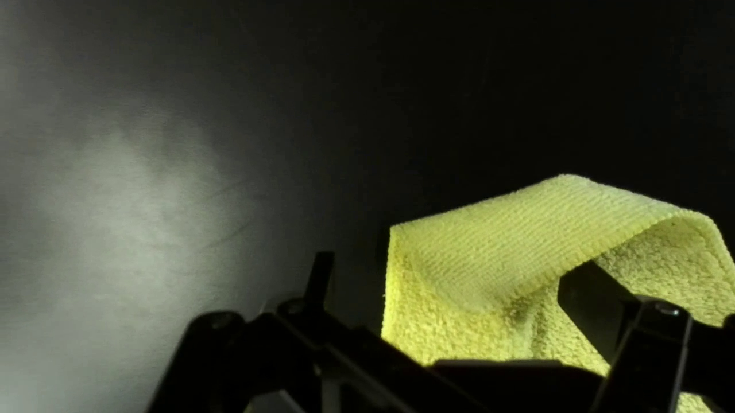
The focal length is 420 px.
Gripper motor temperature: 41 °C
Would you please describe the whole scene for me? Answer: A folded yellow cloth lies on a dark surface, towards the lower right of the view. Black gripper parts reach in from the bottom edge, with one finger against the cloth. A soft patch of light reflects off the surface on the left.
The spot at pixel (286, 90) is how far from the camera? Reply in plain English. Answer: The image puts the spot at pixel (286, 90) at a depth of 17.8 cm.
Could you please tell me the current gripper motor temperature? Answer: The gripper motor temperature is 41 °C.
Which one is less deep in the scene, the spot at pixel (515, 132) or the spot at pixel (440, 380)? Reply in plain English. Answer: Between the spot at pixel (515, 132) and the spot at pixel (440, 380), the one closer to the camera is the spot at pixel (440, 380).
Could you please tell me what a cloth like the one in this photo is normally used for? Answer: It is normally used for wiping, cleaning or drying things.
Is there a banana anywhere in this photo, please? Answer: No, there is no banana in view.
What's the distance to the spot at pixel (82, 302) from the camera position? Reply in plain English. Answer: Looking through the camera, the spot at pixel (82, 302) is about 20.9 cm away.
